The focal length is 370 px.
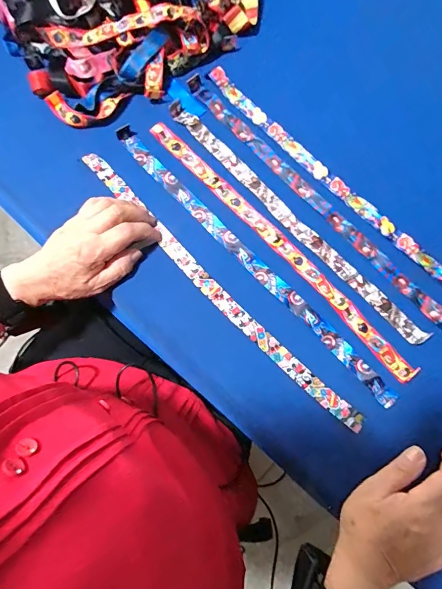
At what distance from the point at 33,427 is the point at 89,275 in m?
0.20

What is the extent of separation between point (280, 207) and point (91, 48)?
0.32m

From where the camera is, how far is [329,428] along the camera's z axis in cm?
41.1

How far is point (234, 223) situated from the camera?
45.6cm

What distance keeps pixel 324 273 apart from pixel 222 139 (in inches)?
8.54

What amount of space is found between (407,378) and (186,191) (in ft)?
1.11

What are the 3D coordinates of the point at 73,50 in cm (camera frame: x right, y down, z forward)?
(-18.8, -31.1, 47.5)

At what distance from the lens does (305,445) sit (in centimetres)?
42.4

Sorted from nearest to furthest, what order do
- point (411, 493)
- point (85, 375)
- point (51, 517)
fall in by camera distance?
point (51, 517), point (411, 493), point (85, 375)

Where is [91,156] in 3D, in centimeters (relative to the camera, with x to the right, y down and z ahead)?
(-16.4, -17.4, 47.0)

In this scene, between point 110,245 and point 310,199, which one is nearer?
point 110,245

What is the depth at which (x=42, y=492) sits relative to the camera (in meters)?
0.22

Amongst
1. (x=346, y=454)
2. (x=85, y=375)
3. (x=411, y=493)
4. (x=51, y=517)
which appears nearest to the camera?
(x=51, y=517)

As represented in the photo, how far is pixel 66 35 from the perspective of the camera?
463mm

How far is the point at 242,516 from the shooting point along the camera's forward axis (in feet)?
1.50

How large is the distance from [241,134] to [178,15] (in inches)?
6.23

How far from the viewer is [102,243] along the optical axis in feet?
1.32

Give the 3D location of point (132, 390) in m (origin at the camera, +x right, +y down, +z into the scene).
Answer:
(-0.105, 0.114, 0.442)

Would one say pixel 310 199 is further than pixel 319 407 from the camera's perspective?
Yes

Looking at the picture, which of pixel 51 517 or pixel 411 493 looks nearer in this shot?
pixel 51 517

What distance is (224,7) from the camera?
19.55 inches

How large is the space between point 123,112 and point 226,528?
51.7 cm

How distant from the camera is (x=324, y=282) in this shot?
0.44 metres
